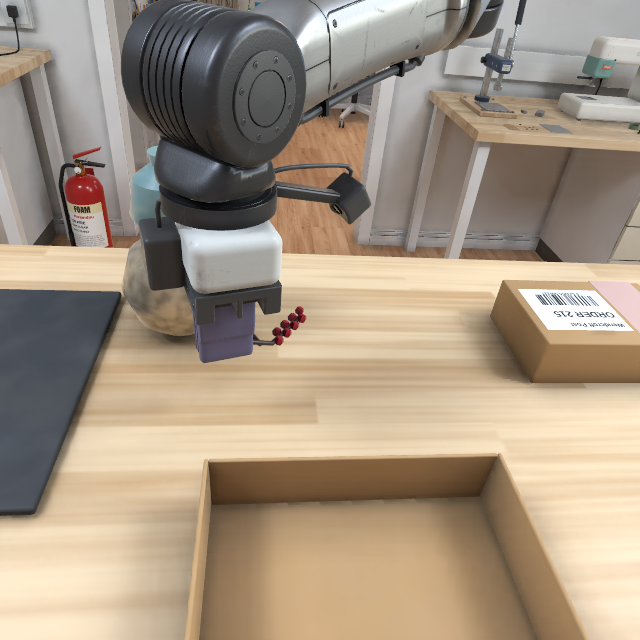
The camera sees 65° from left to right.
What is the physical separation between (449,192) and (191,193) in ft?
7.867

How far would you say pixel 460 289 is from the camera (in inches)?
24.10

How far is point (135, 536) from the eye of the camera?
1.066ft

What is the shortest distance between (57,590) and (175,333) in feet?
0.741

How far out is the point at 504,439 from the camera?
1.381 ft

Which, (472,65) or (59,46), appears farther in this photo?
(472,65)

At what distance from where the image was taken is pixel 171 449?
1.255 ft

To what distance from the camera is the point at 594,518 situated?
36.6 cm

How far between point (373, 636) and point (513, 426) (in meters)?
0.220

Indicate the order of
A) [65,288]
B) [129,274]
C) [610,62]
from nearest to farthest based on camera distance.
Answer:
[129,274] → [65,288] → [610,62]

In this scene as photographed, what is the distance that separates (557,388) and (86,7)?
7.198ft

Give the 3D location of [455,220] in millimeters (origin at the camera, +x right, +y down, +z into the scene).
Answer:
(527, -387, 1951)

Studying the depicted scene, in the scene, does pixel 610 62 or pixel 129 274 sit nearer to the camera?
pixel 129 274

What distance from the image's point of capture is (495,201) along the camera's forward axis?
100.07 inches

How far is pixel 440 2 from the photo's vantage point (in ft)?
1.164

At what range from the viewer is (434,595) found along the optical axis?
308mm

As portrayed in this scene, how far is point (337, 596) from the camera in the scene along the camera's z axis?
30.3 cm

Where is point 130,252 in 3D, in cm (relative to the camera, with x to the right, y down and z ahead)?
(-17.0, -6.1, 45.0)

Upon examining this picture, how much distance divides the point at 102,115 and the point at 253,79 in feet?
7.292

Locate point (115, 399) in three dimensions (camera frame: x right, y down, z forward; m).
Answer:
(-0.171, 0.066, 0.419)

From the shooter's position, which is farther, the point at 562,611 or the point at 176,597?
the point at 176,597

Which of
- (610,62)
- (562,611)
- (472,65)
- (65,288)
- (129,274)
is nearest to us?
(562,611)

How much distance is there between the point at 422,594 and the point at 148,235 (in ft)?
0.894
